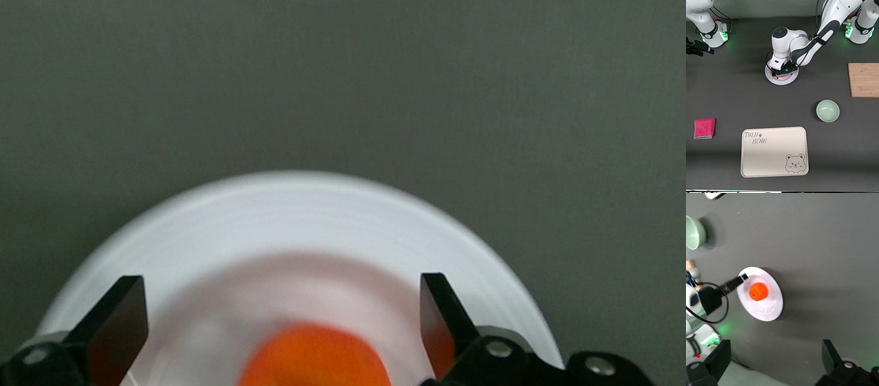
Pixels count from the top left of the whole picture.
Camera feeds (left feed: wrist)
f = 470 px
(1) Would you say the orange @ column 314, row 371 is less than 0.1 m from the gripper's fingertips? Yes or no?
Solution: yes
